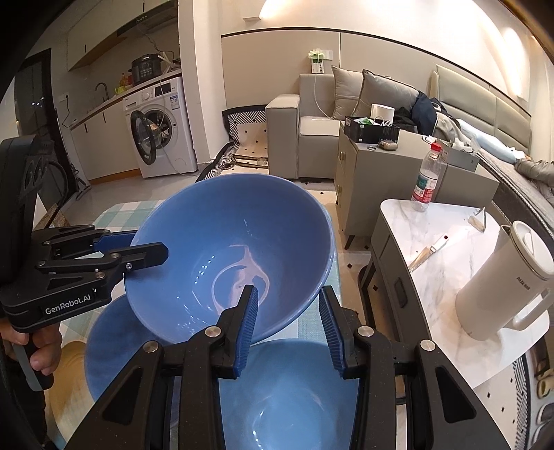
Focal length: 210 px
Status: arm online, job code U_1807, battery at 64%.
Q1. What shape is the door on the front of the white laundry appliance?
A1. The door is round.

Q2. Find how much deeper the spot at (452, 180) is than the spot at (174, 229) in this image. I need it in centimetres. Tell me briefly.
A2. That's about 40.5 cm.

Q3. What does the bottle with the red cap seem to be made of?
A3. It seems to be made of clear plastic.

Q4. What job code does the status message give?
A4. U_1807

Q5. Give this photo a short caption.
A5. Gripper holding a blue bowl indoors

Q6. I'd like to know which is nearer the camera: the lifted bowl seen at (235, 256) or the spot at (316, 94). Tell me briefly.
A6. Going with the lifted bowl seen at (235, 256).

